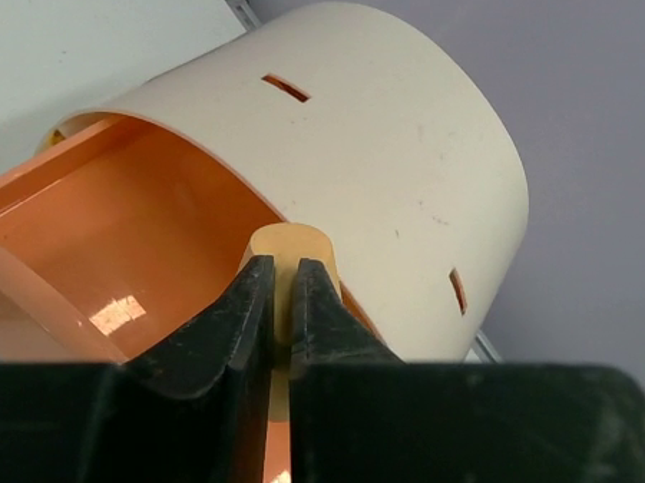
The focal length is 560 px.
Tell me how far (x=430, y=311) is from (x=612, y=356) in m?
0.441

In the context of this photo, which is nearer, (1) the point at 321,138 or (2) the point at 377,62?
(1) the point at 321,138

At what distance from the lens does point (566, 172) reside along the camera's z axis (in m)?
0.520

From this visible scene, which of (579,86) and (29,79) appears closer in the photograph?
(29,79)

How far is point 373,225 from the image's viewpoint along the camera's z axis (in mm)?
217

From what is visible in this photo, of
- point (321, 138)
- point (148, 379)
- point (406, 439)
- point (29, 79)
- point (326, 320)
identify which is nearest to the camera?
point (406, 439)

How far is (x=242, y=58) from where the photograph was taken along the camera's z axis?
0.250m

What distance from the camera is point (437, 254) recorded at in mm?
240

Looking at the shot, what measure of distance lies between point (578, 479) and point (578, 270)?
58.1cm

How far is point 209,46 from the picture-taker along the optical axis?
0.537 metres

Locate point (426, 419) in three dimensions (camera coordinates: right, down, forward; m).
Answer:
(0.006, 0.010, 0.033)

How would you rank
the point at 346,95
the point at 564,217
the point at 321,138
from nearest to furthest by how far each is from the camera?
the point at 321,138 → the point at 346,95 → the point at 564,217

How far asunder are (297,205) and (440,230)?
0.247ft

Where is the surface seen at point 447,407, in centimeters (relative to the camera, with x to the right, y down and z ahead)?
(0.7, 1.0, 3.3)

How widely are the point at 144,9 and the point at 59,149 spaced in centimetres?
35.7

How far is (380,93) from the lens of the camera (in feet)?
0.843

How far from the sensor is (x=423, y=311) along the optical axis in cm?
22.7

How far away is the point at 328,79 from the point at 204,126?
7.0 centimetres

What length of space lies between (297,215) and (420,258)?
2.40 inches

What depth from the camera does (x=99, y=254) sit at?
0.745 ft

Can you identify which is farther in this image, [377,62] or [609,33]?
[609,33]

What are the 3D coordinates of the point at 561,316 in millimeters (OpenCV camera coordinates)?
(249, 77, 596)

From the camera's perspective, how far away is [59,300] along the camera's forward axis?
0.155 meters
